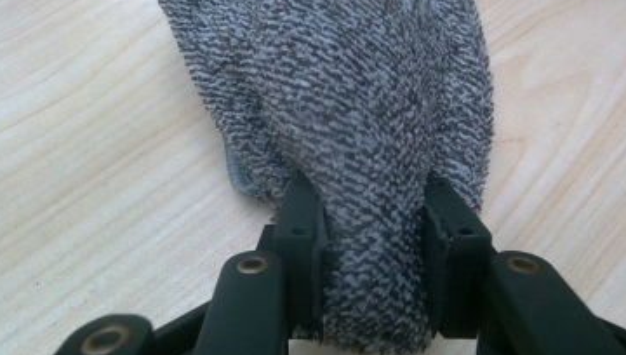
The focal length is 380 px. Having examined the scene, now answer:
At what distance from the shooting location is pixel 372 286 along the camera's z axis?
0.232ft

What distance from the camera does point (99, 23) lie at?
6.12 inches

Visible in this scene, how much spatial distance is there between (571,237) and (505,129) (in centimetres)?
4.2

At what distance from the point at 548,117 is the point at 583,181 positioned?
0.03 m

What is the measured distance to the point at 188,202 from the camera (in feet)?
0.42

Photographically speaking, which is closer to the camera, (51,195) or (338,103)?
(338,103)

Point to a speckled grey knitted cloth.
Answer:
[345,94]

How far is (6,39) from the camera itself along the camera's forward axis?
15.3cm

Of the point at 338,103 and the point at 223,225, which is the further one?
the point at 223,225

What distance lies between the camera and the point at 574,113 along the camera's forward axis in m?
0.13

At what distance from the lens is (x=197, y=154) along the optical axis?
13.4cm

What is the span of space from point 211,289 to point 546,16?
0.17 metres

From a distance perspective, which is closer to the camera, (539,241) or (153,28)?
(539,241)

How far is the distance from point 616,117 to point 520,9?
0.06 metres

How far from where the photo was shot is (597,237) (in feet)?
0.39

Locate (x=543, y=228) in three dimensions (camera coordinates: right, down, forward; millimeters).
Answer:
(75, 17, 119)

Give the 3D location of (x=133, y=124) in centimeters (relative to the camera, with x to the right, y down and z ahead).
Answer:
(-6.5, -1.9, 13.9)

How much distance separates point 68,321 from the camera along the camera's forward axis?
4.54 inches
